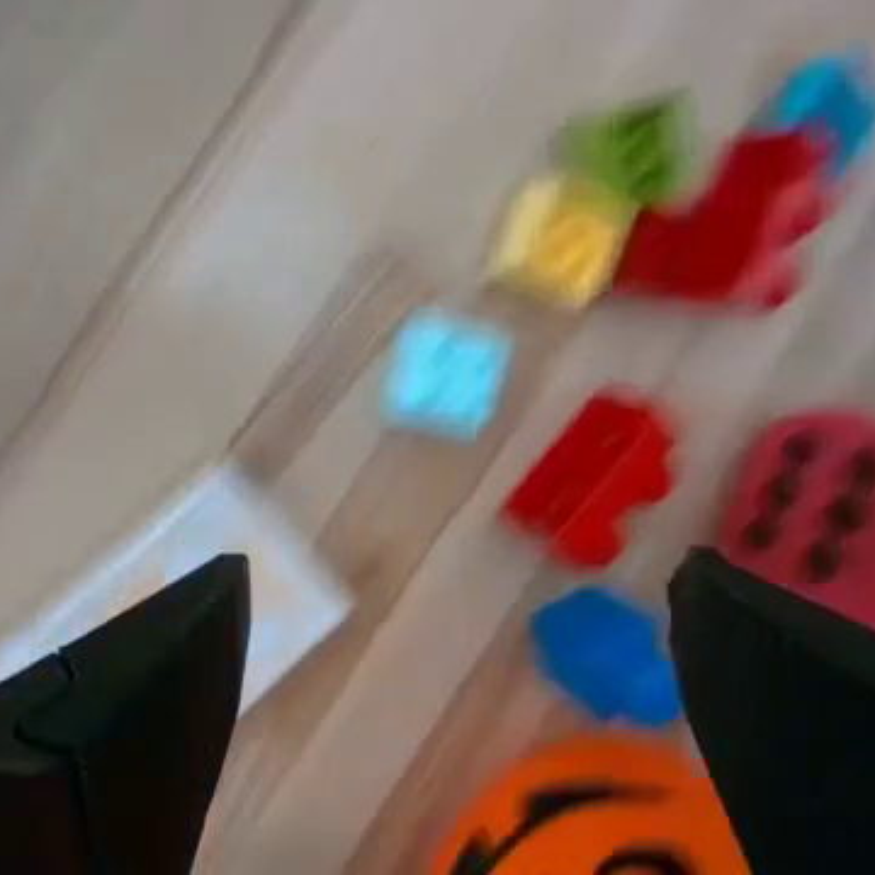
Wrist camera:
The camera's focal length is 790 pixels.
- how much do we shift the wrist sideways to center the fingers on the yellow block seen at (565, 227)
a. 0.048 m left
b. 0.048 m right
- b
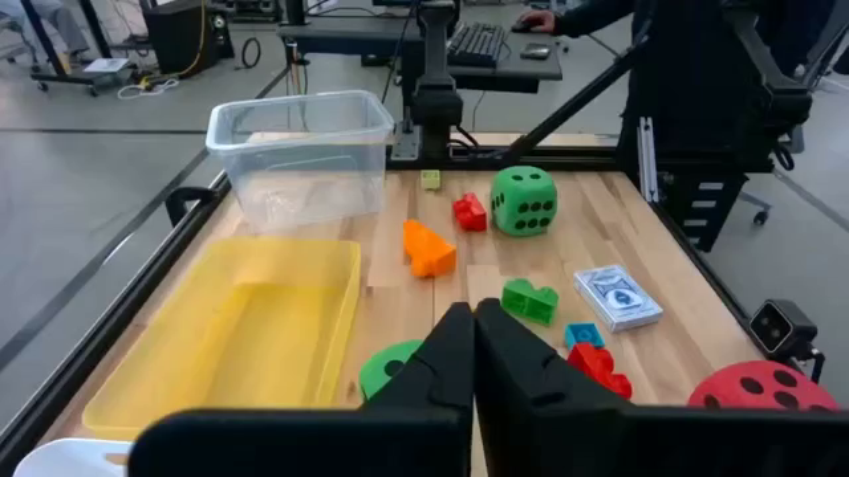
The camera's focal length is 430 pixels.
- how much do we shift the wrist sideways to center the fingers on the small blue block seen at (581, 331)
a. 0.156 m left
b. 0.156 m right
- b
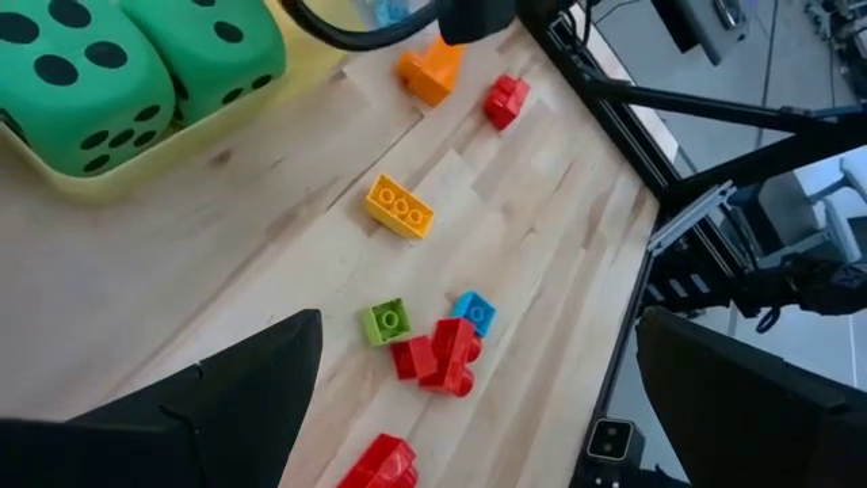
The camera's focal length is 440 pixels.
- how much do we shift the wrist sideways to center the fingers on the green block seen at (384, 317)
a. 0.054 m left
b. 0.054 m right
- a
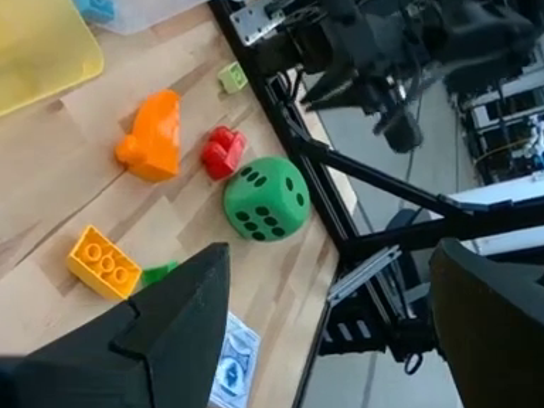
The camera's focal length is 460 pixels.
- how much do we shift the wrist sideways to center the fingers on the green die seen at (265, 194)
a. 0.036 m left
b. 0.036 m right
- a
